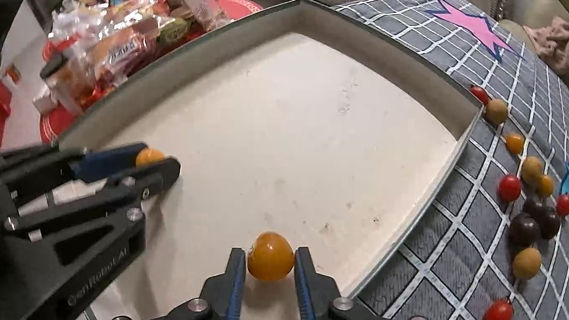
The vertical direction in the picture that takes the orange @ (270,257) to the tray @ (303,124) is up.
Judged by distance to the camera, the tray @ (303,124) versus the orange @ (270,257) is farther.
